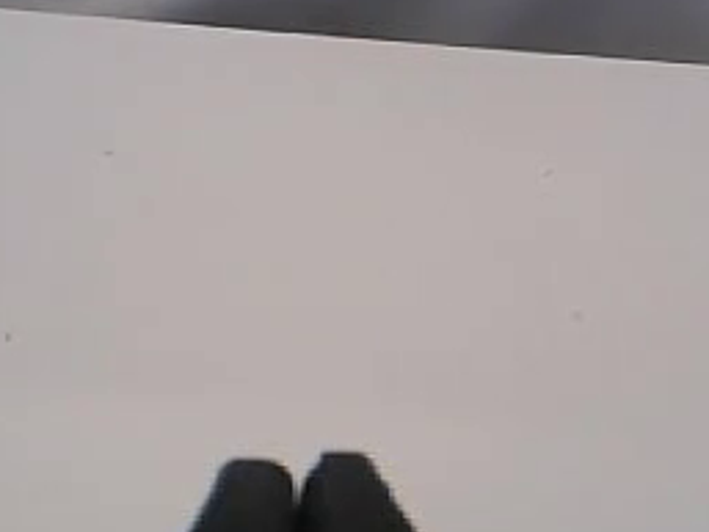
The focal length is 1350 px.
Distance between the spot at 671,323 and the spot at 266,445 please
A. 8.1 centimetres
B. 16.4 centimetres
B. 16.4 centimetres

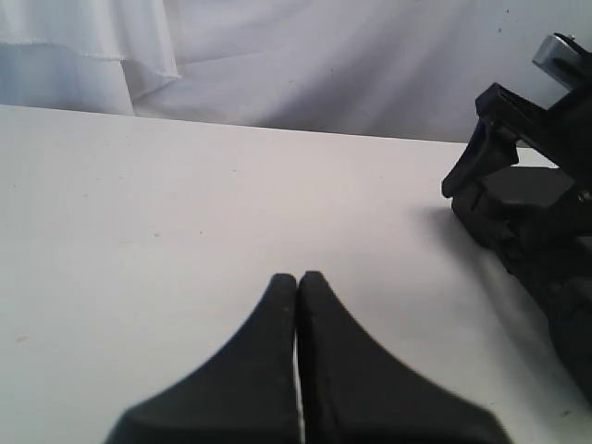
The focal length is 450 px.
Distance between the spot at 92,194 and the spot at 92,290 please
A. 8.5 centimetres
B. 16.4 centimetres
B. 16.4 centimetres

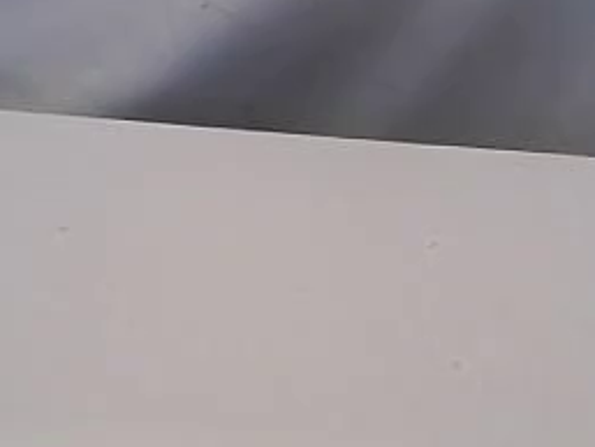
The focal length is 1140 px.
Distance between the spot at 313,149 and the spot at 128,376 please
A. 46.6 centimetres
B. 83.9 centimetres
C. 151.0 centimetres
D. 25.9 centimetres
D. 25.9 centimetres

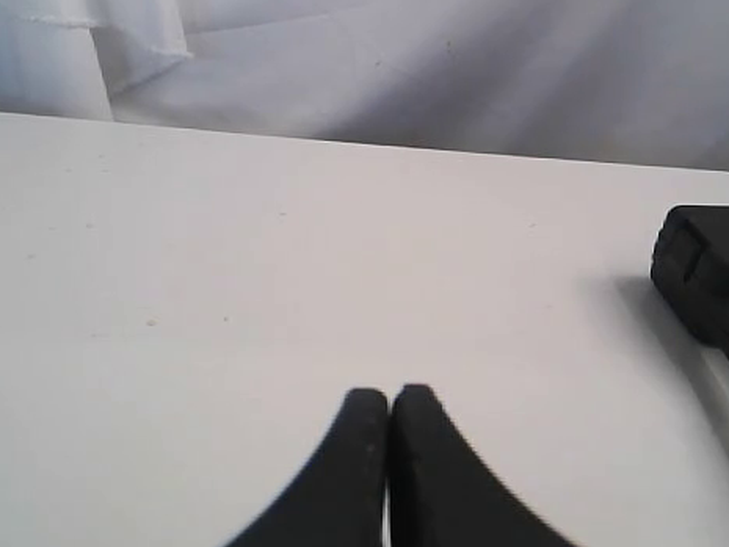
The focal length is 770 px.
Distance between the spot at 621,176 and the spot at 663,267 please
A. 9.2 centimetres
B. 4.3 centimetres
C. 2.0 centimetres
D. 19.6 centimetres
D. 19.6 centimetres

